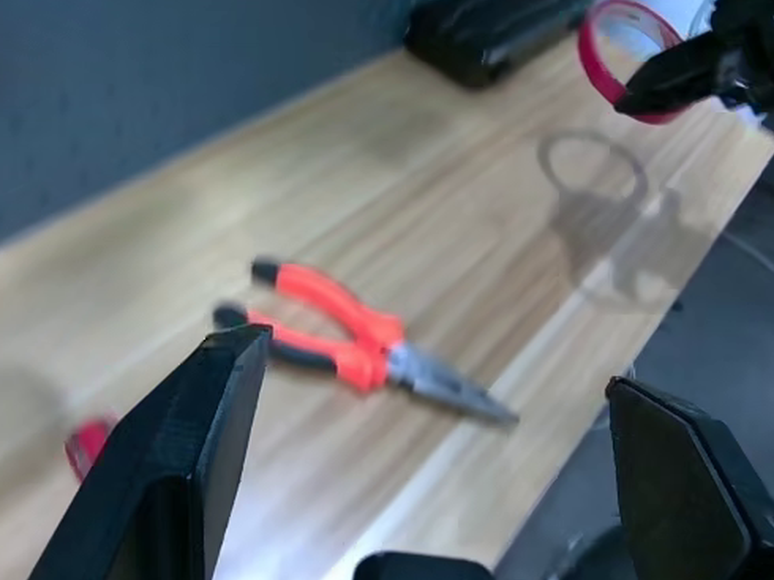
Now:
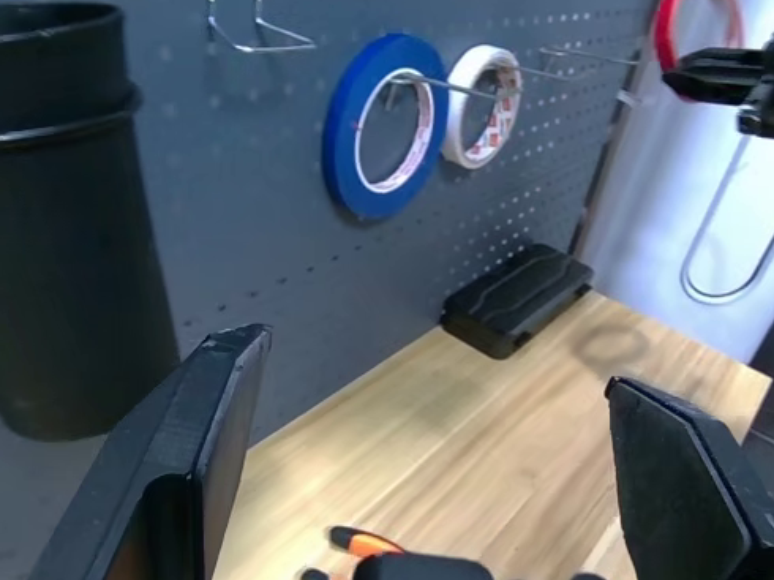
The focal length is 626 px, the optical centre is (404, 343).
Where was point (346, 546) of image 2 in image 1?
[272, 282]
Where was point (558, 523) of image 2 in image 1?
[526, 273]
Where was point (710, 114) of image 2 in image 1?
out of view
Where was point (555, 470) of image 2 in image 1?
[527, 217]
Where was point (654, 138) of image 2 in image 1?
out of view
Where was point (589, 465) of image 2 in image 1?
[568, 215]
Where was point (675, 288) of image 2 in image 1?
hidden
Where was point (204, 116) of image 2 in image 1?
out of view
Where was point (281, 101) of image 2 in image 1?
out of view
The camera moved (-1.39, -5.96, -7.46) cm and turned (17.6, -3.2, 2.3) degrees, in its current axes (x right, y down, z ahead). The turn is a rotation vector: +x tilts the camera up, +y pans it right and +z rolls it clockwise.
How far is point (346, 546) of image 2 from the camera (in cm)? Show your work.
Same point in image 1: (272, 282)
Lens distortion: small
Corrected for the turn = (272, 282) rotated by (-17.6, 3.2, -2.3) degrees = (308, 481)
Parallax in y = 481 - 546 = -65 px
Pixels from centre = 481 - 343 = 138 px
Depth = (focal length * move down - pixels from centre * move ahead) / parallax = (626 * (-5.96) - 138 * (-7.46)) / (-65) = (-3730.96 - (-1029.48)) / (-65) = -2701.48 / (-65) = 41.6 cm
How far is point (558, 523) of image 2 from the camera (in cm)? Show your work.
Same point in image 1: (526, 273)
Lens distortion: small
Corrected for the turn = (526, 273) rotated by (-17.6, 3.2, -2.3) degrees = (566, 462)
Parallax in y = 462 - 523 = -61 px
Pixels from centre = 462 - 343 = 119 px
Depth = (focal length * move down - pixels from centre * move ahead) / parallax = (626 * (-5.96) - 119 * (-7.46)) / (-61) = (-3730.96 - (-887.74)) / (-61) = -2843.22 / (-61) = 46.6 cm
